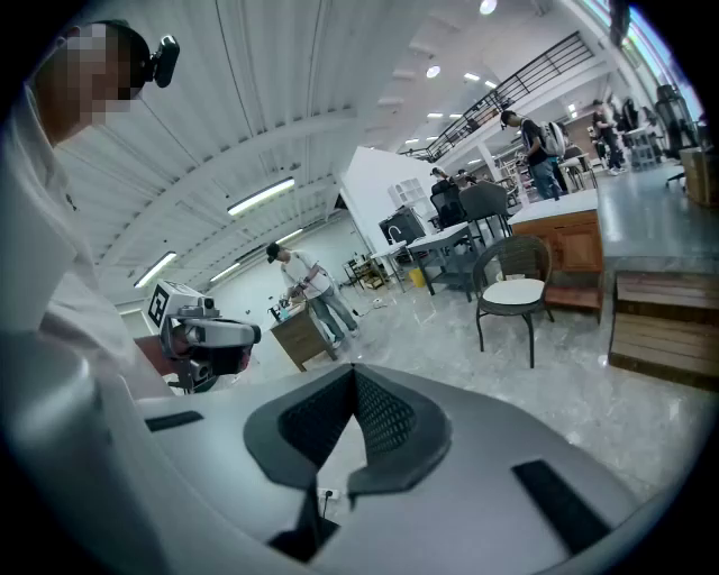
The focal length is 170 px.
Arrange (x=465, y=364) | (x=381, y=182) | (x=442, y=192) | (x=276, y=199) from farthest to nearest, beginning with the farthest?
(x=381, y=182)
(x=276, y=199)
(x=442, y=192)
(x=465, y=364)

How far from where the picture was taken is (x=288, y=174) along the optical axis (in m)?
2.647

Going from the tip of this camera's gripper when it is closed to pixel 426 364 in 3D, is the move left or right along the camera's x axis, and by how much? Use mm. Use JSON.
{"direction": "right", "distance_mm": 572}

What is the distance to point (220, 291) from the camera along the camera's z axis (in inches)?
171.69

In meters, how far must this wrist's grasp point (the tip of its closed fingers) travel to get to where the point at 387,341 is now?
1.889

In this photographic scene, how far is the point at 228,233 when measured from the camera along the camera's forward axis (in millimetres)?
3096

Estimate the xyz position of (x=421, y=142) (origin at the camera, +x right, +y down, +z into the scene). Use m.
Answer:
(2.793, -6.191, 5.848)

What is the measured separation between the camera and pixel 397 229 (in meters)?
3.086

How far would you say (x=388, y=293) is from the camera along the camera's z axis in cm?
334.1

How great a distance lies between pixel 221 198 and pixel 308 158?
1592mm

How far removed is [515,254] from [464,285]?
0.792 m

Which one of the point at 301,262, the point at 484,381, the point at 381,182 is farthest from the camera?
the point at 381,182

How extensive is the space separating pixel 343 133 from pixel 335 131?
0.510 ft

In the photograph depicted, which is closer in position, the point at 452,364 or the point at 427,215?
the point at 452,364

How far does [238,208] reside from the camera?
2.217m

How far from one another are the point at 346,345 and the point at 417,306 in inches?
44.13

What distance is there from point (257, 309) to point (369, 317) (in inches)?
141.57

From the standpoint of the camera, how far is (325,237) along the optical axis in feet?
16.549

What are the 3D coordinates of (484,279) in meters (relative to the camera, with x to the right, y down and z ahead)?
(1.492, -0.055, 1.720)

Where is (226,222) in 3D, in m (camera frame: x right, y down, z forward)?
(-2.746, -1.274, 2.908)

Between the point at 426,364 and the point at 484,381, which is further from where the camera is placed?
the point at 426,364

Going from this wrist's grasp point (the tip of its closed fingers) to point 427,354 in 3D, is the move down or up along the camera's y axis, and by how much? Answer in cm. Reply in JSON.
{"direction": "down", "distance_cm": 56.8}

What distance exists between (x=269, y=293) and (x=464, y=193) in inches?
198.89

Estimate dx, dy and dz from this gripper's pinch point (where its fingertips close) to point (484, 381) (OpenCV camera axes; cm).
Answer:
(81.2, 56.7, 73.1)

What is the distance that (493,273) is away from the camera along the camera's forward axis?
5.405 ft

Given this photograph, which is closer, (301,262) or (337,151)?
(301,262)

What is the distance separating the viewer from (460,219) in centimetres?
235.2
